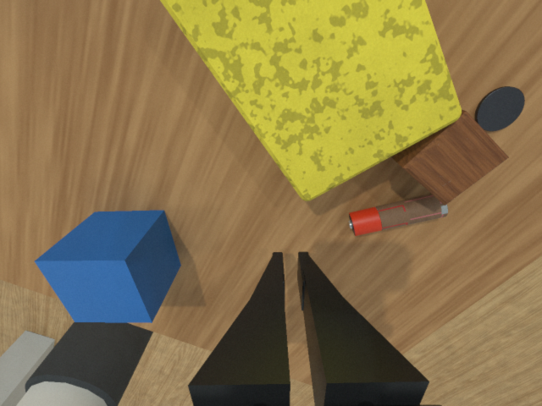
Q1. Which is closer to the camera if you compare the sponge at 325,79 and the cube at 113,266? Return JSON.
A1. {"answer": "sponge"}

Q2. Depth check: is point 539,277 in front of point 519,19 from the camera's point of view? Return JSON.
A2. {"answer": false}

Q3. How far off is the coin at 500,108 from whoever took this picture (inches)? Return JSON.
A3. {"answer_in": 4.9}

Q4. Please report the distance between the lens and the battery at 396,214. Use inches. Return JSON.
A4. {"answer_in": 5.7}

Q5. The block at 451,158 — depth (inches)? Return JSON.
A5. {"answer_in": 4.3}

Q6. The cube at 113,266 is how far from the battery at 396,214 (inches)? Return JSON.
A6. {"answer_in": 5.9}

Q7. Quick one: depth of point 463,7 (inches)? Return JSON.
A7. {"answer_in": 4.3}

